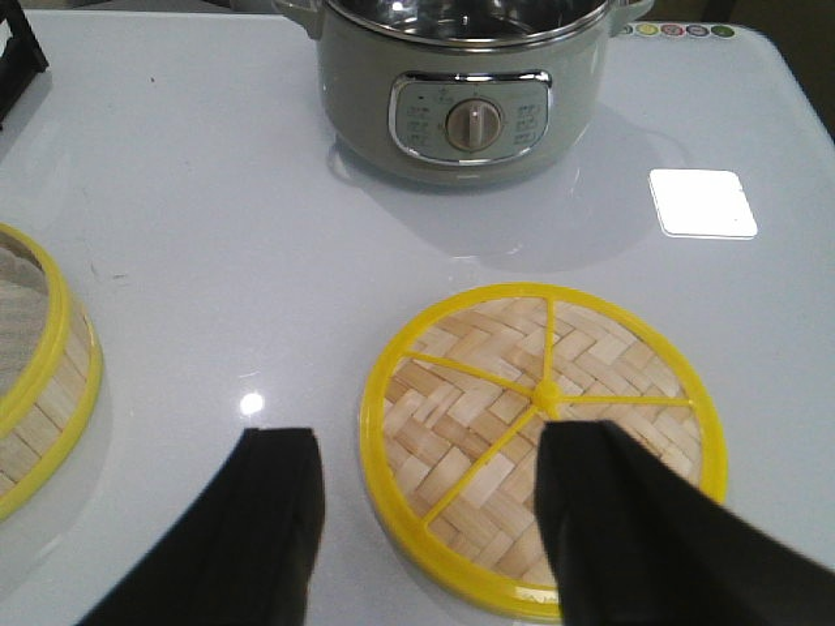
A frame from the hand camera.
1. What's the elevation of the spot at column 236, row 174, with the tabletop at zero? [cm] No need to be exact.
0 cm
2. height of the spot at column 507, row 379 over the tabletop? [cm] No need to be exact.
4 cm
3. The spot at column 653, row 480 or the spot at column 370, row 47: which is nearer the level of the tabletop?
the spot at column 370, row 47
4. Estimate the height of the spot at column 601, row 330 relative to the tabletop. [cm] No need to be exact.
3 cm
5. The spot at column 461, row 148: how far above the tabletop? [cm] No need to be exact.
7 cm
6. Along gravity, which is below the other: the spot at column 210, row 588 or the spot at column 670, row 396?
the spot at column 670, row 396
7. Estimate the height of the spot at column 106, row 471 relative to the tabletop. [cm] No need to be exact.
0 cm
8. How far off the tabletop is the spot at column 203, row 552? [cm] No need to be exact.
29 cm
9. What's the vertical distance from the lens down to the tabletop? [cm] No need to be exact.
37 cm
